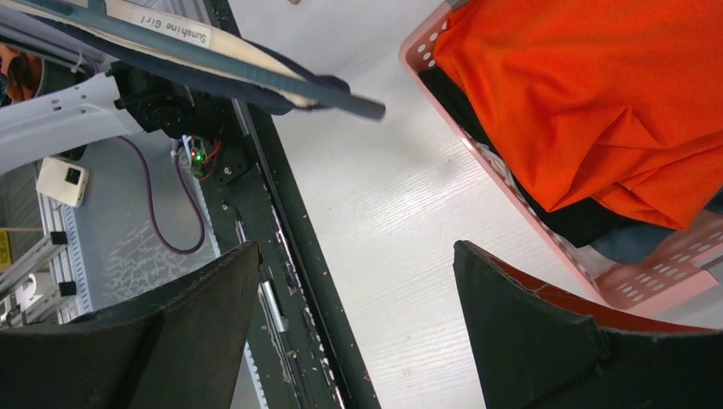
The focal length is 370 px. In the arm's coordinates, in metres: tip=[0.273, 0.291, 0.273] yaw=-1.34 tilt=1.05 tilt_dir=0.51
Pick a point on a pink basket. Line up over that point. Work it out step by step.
Pink basket: pixel (644, 289)
Where the gripper would land: (467, 244)
Offset right in the picture ~ 0.135 m
Offset up in the picture ~ -0.032 m
Picture right, in the arm's axes = (cos(yaw), sin(yaw)) = (cos(-1.34), sin(-1.34)) = (0.229, -0.973)
Picture up, in the arm's axes = (-sin(yaw), cos(yaw)) = (0.973, 0.229)
Move = offset right * picture right + offset up * picture up = 0.135 * (0.229, -0.973) + (-0.032) * (0.973, 0.229) = (0.000, -0.139) m
Target = tip + move = (0.273, 0.291) + (0.000, -0.139) = (0.273, 0.152) m
Distance to move = sqrt(0.000**2 + (-0.139)**2) = 0.139 m
Lined up already (within 0.02 m)? 0.139 >= 0.02, so no
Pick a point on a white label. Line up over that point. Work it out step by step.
White label: pixel (159, 20)
Where the gripper would land: (467, 244)
Offset right in the picture ~ -0.147 m
Offset up in the picture ~ 0.143 m
Picture right, in the arm's axes = (cos(yaw), sin(yaw)) = (cos(-1.34), sin(-1.34)) = (0.229, -0.973)
Picture up, in the arm's axes = (-sin(yaw), cos(yaw)) = (0.973, 0.229)
Move = offset right * picture right + offset up * picture up = -0.147 * (0.229, -0.973) + 0.143 * (0.973, 0.229) = (0.105, 0.176) m
Target = tip + move = (0.273, 0.291) + (0.105, 0.176) = (0.378, 0.467) m
Distance to move = sqrt(0.105**2 + 0.176**2) = 0.205 m
Lined up already (within 0.02 m)? 0.205 >= 0.02, so no
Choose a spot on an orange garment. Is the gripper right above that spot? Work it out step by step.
Orange garment: pixel (586, 76)
Where the gripper would land: (467, 244)
Offset right in the picture ~ 0.103 m
Offset up in the picture ~ 0.121 m
Picture right, in the arm's axes = (cos(yaw), sin(yaw)) = (cos(-1.34), sin(-1.34)) = (0.229, -0.973)
Picture up, in the arm's axes = (-sin(yaw), cos(yaw)) = (0.973, 0.229)
Move = offset right * picture right + offset up * picture up = 0.103 * (0.229, -0.973) + 0.121 * (0.973, 0.229) = (0.141, -0.073) m
Target = tip + move = (0.273, 0.291) + (0.141, -0.073) = (0.414, 0.218) m
Distance to move = sqrt(0.141**2 + (-0.073)**2) = 0.159 m
Lined up (within 0.02 m)? 0.159 >= 0.02, so no
